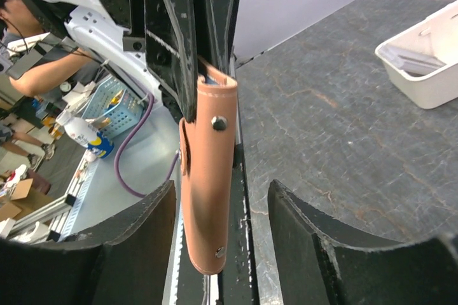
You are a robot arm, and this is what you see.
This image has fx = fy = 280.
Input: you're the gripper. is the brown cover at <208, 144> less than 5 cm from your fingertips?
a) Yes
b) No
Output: a
